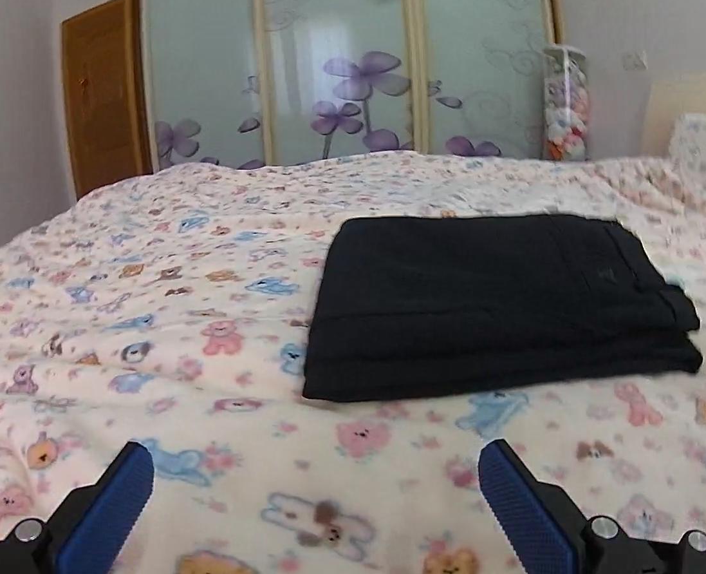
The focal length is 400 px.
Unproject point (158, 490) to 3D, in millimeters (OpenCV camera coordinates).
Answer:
(-84, 87, 139)

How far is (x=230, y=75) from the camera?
77.08 inches

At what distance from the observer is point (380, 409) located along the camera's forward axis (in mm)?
213

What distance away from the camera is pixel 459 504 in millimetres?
144

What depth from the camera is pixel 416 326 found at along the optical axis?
232mm

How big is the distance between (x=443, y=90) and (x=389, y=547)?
90.25 inches

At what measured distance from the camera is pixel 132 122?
196.3cm

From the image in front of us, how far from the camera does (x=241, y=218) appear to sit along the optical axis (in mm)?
567

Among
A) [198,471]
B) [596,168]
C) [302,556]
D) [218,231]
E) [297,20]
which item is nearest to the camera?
[302,556]

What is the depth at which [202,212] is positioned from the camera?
0.685 meters

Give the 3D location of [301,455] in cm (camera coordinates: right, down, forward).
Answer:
(-2.3, 7.8, 17.1)

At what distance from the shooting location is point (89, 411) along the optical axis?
18.6 centimetres

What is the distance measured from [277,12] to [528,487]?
240.4cm

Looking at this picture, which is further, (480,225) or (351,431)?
(480,225)

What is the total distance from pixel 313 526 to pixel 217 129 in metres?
2.325

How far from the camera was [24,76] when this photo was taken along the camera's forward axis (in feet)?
6.079

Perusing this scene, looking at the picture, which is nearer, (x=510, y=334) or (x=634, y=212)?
(x=510, y=334)

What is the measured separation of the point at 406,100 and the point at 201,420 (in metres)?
2.193

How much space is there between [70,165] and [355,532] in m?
3.578

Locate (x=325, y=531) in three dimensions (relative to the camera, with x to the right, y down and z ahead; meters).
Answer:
(-0.009, 0.093, 0.132)

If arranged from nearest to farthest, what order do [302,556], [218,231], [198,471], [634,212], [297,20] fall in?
[302,556] → [198,471] → [218,231] → [634,212] → [297,20]

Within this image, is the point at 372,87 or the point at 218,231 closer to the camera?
the point at 218,231
